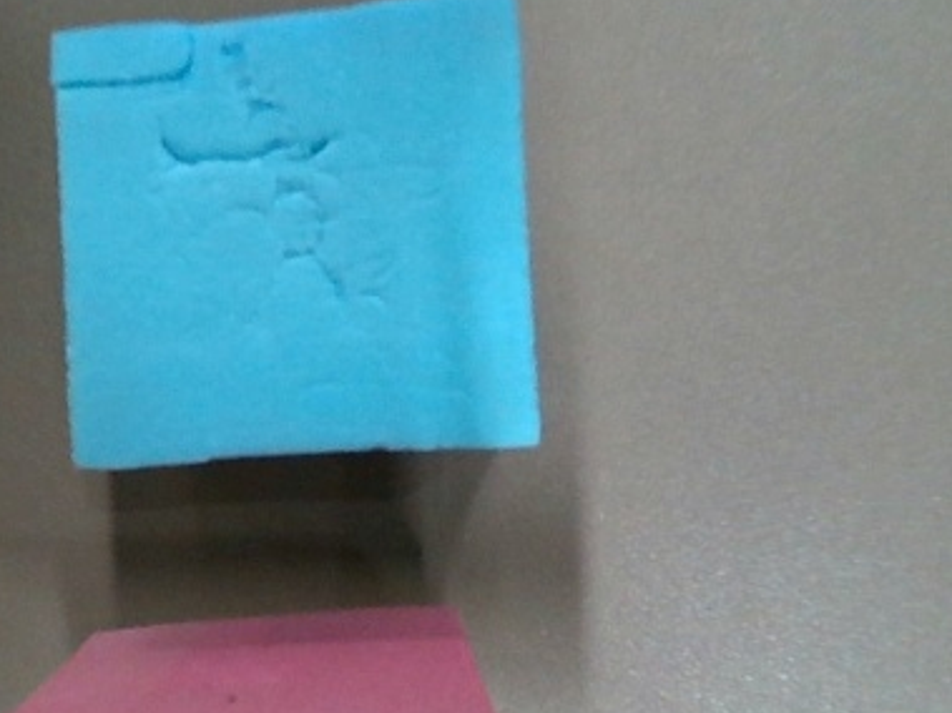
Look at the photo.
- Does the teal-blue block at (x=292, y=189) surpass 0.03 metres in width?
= Yes
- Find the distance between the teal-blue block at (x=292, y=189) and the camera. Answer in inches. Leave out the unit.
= 4.9
